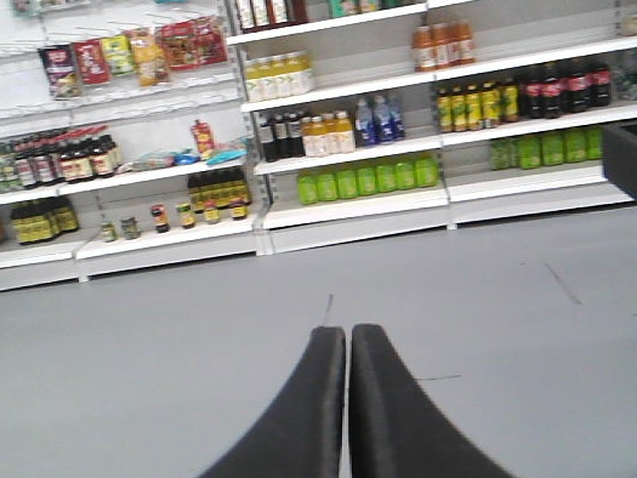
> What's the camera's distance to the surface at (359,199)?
Somewhere near 9.5 ft.
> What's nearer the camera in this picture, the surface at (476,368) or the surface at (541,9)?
The surface at (476,368).
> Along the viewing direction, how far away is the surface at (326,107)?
Maybe 9.3 ft.
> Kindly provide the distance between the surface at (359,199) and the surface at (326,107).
1.5 ft or so.
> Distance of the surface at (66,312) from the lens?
Its depth is about 9.1 ft.
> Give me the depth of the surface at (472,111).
Depth: 9.1 ft.
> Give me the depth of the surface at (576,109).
The camera is 9.0 ft from the surface at (576,109).
